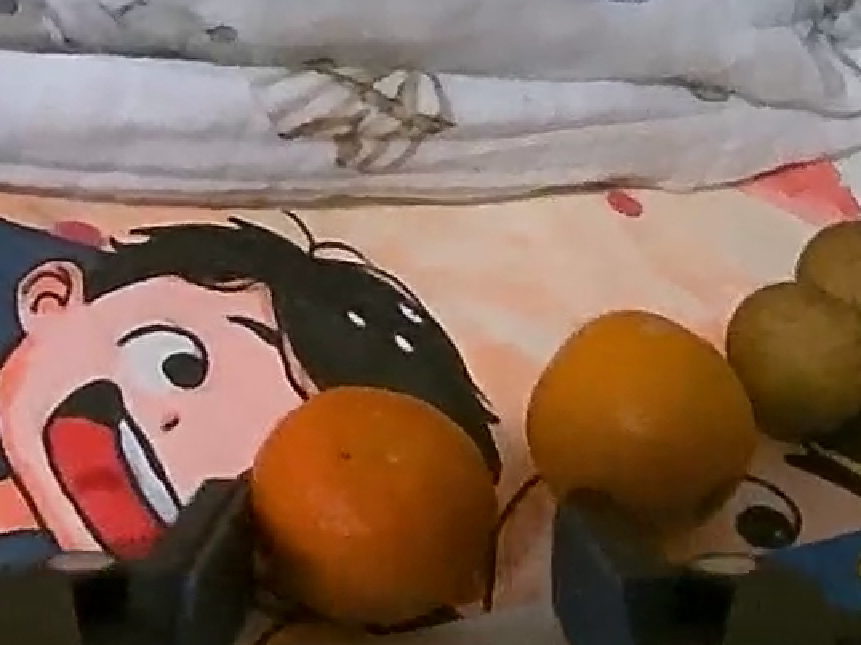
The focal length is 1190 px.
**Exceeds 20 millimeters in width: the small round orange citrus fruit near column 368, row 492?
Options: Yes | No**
Yes

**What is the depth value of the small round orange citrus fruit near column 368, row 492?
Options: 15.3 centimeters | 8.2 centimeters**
15.3 centimeters

